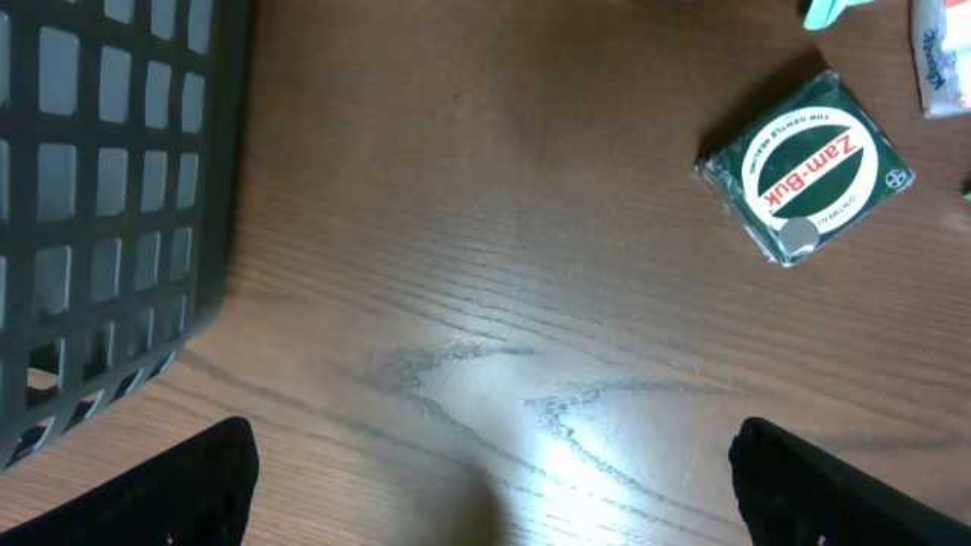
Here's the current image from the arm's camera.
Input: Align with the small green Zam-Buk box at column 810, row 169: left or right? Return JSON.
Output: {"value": "right"}
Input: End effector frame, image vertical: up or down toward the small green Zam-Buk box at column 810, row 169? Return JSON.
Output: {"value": "up"}
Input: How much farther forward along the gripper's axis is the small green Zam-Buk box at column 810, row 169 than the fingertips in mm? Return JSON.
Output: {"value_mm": 143}
